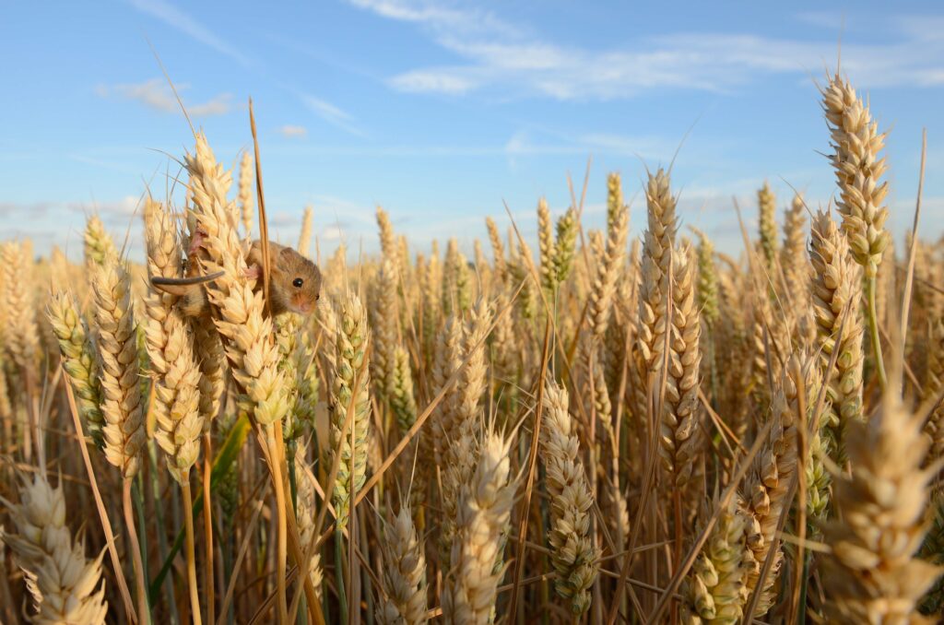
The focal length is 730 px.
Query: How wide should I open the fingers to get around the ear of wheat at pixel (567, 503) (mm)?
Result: 15
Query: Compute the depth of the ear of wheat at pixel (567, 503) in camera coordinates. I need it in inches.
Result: 9.9
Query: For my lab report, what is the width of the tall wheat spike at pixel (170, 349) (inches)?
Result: 0.6
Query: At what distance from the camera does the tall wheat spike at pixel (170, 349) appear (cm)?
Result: 22.1
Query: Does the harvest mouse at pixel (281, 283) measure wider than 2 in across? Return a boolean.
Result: False
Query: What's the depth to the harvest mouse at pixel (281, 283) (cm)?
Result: 25.9
